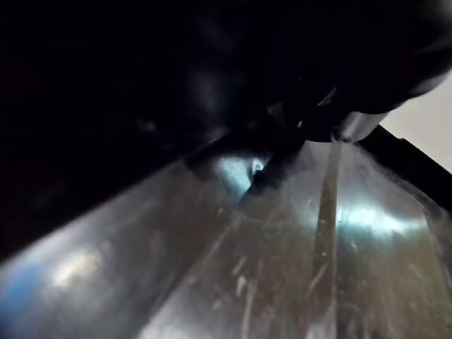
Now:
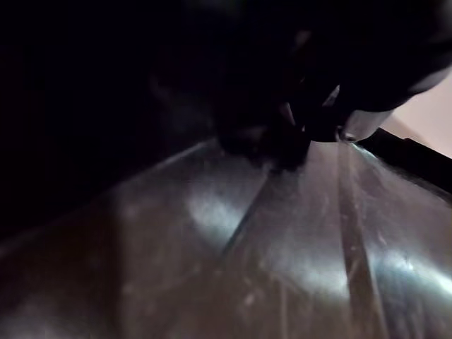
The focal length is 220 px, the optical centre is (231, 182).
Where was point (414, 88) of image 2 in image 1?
on the gripper
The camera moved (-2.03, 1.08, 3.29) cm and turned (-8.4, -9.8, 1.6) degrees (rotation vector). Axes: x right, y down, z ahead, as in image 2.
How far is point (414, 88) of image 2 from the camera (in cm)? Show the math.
Match in image 1: it moves with the camera, so can't triangulate
Depth by eye ≈ 9.4 cm
